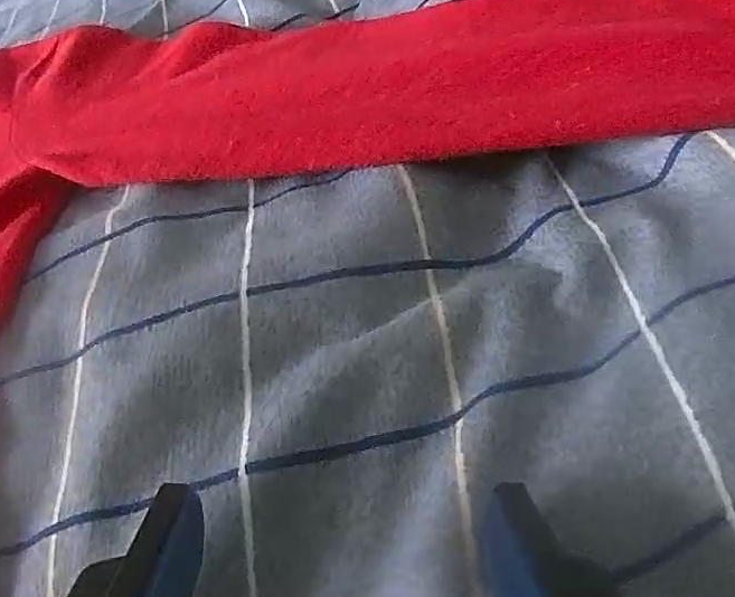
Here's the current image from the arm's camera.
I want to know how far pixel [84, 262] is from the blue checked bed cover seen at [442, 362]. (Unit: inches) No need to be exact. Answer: 5
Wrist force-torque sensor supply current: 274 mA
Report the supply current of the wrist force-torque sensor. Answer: The wrist force-torque sensor's supply current is 274 mA.
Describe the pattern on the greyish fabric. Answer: Crossing dark blue and pale lines
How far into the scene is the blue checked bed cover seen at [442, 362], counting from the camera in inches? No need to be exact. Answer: 6
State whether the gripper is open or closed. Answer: The gripper is open.
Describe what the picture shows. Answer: A piece of red fabric lies across a rumpled grey-blue cloth with a checked line pattern, with two dark gripper fingers at the bottom edge.
